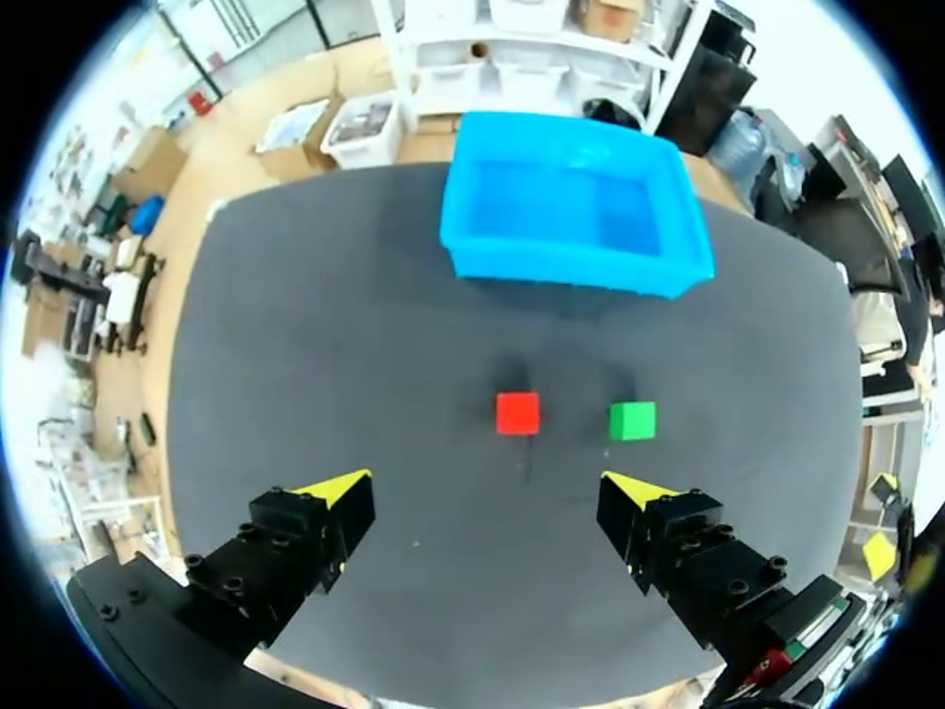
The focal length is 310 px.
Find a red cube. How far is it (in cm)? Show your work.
Position in the image: (517, 406)
Opposite edges: (496, 413), (539, 413)
Size in the image = 539 - 496 = 43 px
Physical size: about 3.2 cm
Distance = focal length * physical size / size in the image = 310 * 3.2 / 43 = 23.1 cm
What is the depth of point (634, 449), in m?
0.253
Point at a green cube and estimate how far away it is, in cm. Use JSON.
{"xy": [631, 417], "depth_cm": 23.0}
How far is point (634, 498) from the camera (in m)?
0.071
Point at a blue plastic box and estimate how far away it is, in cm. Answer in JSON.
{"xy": [552, 200], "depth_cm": 29.1}
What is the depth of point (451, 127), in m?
1.138
